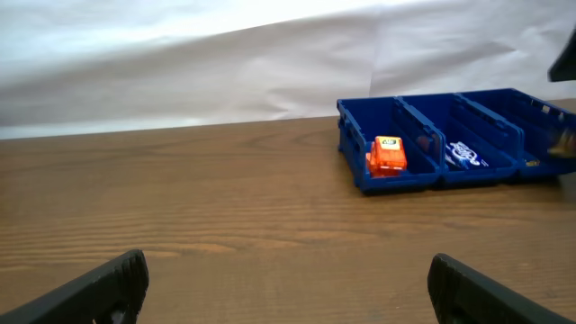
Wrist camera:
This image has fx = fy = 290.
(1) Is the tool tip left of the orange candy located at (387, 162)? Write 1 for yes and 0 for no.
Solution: 1
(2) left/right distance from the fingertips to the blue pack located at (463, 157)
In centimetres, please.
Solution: 23.6 cm right
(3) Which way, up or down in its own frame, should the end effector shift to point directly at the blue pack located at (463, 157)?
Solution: down
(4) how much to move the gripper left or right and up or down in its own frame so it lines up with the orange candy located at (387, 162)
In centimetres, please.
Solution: 12.2 cm right, then 9.9 cm down
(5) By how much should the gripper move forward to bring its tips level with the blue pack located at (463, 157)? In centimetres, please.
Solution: 31.4 cm
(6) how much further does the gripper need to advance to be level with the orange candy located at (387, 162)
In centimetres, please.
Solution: 28.6 cm
